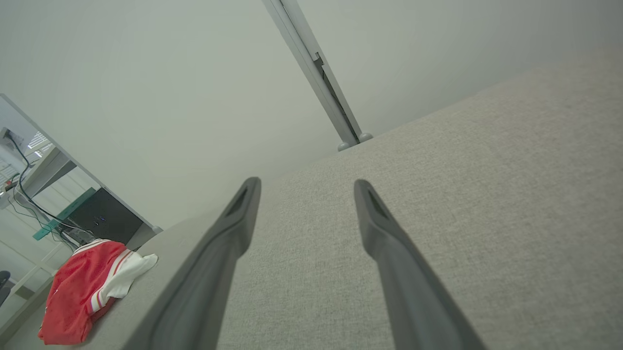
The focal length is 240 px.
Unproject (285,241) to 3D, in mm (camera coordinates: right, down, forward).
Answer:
(-29, 84, 291)

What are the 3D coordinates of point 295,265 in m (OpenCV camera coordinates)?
(-0.015, 0.099, 0.252)

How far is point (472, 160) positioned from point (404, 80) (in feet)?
1.378

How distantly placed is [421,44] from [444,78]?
0.104m

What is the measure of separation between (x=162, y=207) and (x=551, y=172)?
1.165m

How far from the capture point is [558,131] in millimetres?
212

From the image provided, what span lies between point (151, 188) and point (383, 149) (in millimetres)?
953

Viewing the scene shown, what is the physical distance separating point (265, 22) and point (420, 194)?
538 millimetres

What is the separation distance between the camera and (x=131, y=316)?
0.351 metres

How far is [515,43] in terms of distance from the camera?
1.665 feet

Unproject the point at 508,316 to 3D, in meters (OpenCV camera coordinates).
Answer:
(0.120, 0.086, 0.136)

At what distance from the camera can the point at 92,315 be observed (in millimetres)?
386

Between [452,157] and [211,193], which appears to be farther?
[211,193]

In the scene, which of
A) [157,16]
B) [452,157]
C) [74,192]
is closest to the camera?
[452,157]

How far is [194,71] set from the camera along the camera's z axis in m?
0.647

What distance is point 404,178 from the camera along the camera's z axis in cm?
27.1

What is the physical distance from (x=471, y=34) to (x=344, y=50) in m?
0.283

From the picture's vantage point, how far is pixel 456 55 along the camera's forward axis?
0.541 meters

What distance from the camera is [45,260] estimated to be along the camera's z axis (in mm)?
2081

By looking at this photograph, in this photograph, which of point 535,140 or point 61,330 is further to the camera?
point 61,330

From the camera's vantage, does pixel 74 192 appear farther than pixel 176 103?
Yes

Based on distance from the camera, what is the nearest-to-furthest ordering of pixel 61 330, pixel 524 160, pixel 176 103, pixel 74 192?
pixel 524 160 → pixel 61 330 → pixel 176 103 → pixel 74 192

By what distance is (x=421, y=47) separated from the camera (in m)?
0.543
